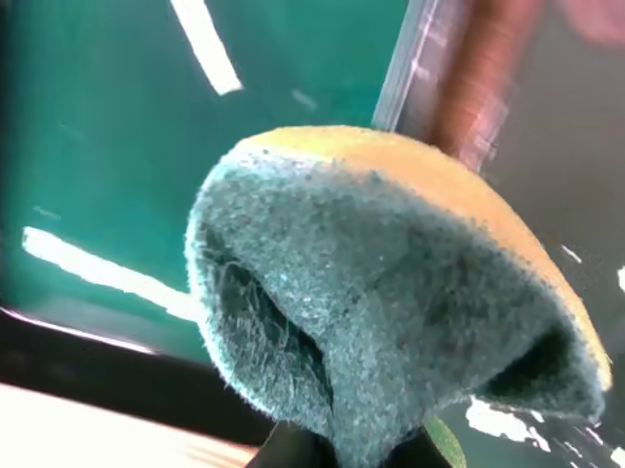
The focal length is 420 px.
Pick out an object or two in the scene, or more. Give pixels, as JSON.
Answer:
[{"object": "sponge", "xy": [379, 299]}]

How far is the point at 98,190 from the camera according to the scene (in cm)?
21.0

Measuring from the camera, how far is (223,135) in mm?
195

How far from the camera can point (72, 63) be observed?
0.635 ft

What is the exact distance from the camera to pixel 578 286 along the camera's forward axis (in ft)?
0.639

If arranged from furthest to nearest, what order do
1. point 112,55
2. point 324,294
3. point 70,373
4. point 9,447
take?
1. point 9,447
2. point 70,373
3. point 112,55
4. point 324,294

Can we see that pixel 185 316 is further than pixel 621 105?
Yes

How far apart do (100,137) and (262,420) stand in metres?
0.155

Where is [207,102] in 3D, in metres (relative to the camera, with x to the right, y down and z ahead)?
(-0.046, -0.058, 0.191)

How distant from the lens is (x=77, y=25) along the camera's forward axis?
0.189 m

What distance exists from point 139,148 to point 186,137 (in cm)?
2.3

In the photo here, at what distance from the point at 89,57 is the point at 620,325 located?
11.01 inches

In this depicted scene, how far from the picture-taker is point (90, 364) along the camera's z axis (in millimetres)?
222

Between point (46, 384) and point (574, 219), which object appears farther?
point (46, 384)

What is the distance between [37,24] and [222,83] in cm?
8.1

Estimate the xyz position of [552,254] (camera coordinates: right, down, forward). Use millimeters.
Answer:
(115, 10, 191)

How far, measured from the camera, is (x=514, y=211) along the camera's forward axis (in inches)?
7.41

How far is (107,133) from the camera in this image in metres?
0.201
